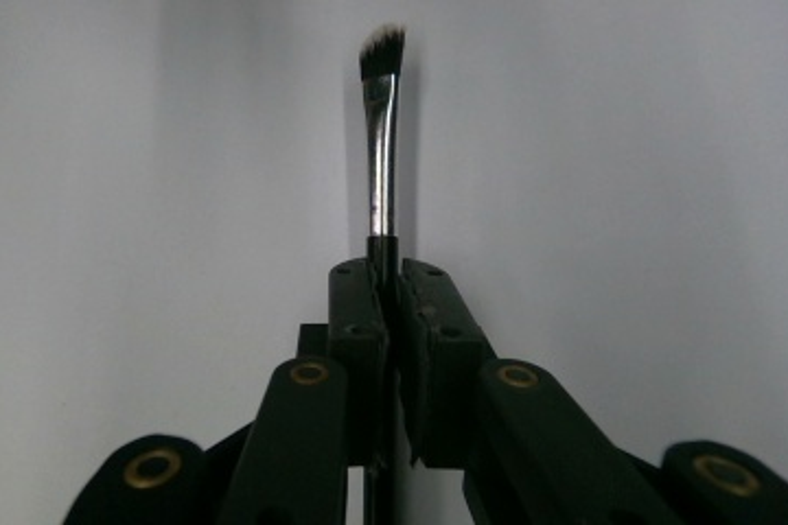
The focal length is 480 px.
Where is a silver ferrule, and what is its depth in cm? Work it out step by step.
Location: (379, 88)
Endpoints: (380, 77), (380, 235)
Span in the image = 235 - 77 = 158 px
Real span ~ 3.4 cm
Depth = focal length * real span / span in the image = 480 * 3.4 / 158 = 10.3 cm
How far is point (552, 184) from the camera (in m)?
0.125
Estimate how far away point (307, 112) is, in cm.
13.7
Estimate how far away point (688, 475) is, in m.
0.053
